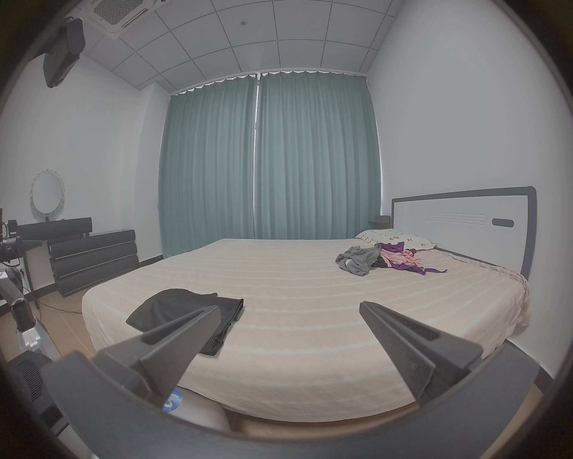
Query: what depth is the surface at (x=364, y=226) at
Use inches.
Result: 75.9 inches.
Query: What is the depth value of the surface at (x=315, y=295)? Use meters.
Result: 0.508 meters.
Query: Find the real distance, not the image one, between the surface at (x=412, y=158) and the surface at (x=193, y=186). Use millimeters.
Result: 2672 millimeters.
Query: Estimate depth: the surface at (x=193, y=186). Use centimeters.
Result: 194.3 centimeters.
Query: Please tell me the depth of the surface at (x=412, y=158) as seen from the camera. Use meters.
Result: 1.187 meters.
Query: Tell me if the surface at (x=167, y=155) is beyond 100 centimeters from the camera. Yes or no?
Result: Yes.
